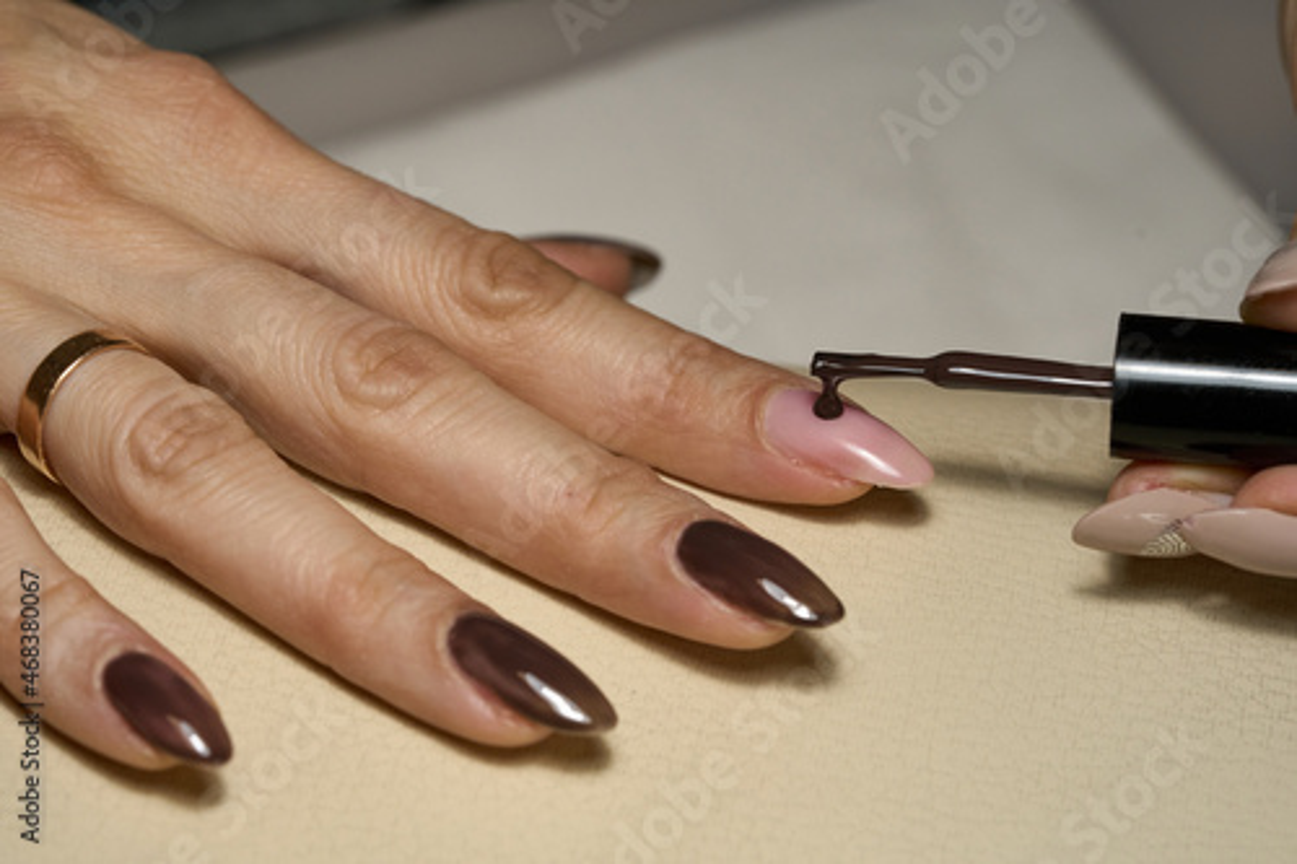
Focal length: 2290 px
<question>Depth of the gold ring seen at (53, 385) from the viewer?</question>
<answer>approx. 24.7cm</answer>
